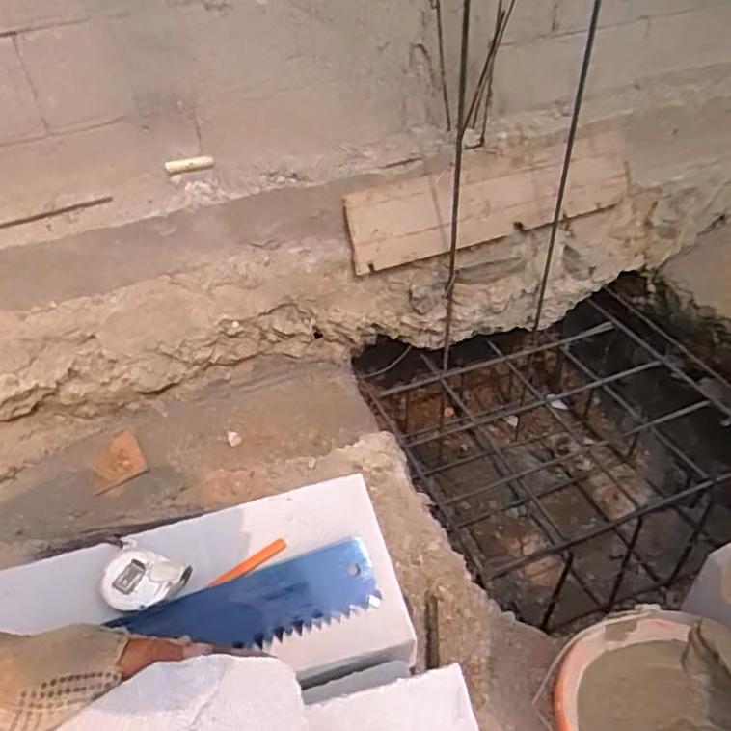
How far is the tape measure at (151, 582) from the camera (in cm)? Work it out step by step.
Edges: (105, 567), (176, 595)
True size ≈ 7.7 cm
Size in the image = √((176 − 105)² + (595 − 567)²) = 76 px
Focal length ≈ 640 px
Distance = focal length × true size / size in the image = 640 × 7.7 / 76 = 64.8 cm
